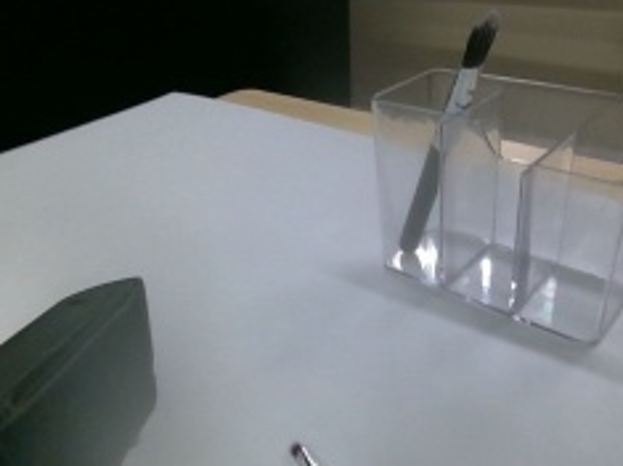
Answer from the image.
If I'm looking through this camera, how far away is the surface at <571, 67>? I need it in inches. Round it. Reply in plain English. 54 in or so.
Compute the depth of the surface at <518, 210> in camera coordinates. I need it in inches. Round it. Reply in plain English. It's roughly 10 in from the lens.
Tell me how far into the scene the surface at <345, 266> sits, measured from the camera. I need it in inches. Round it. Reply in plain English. 13 in, roughly.
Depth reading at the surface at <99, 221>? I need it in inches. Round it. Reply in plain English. It's about 17 in away.
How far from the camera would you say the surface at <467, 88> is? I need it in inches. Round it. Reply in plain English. Roughly 10 in from the viewpoint.
